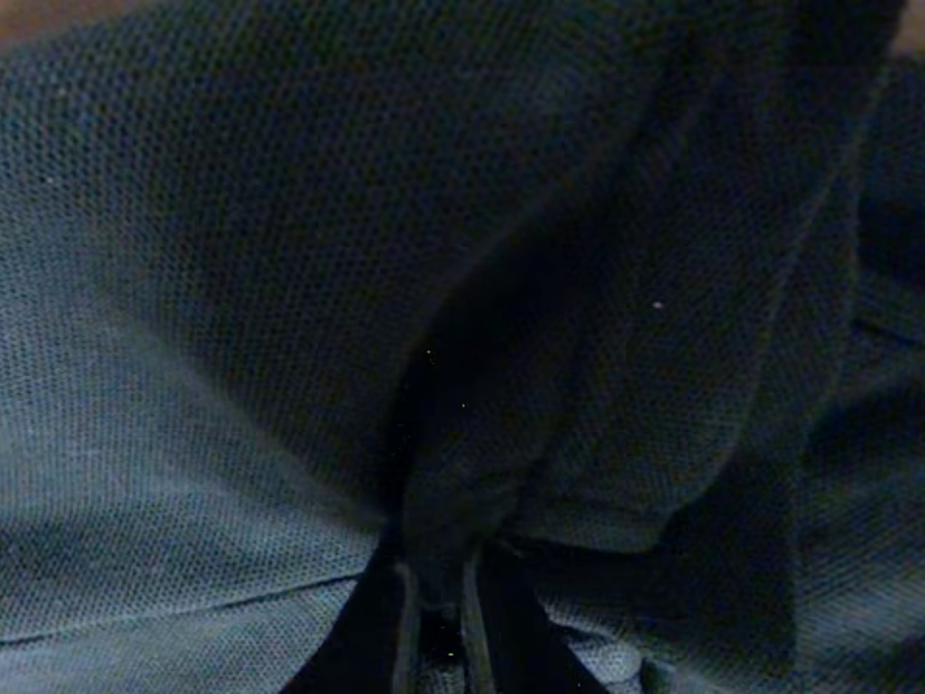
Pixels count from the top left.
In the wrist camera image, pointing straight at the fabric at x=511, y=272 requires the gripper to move up.
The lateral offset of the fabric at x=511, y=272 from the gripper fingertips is 9mm to the right.
